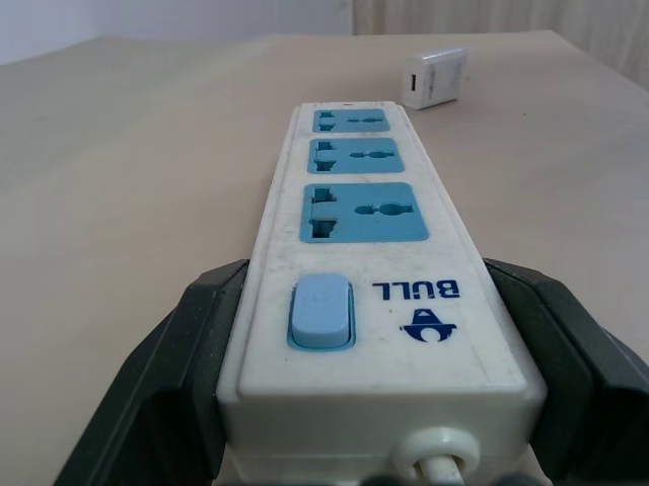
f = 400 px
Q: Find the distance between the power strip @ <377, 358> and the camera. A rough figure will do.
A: 3 inches
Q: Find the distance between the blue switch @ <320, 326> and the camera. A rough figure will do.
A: 3 inches
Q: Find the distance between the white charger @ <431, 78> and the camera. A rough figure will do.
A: 11 inches
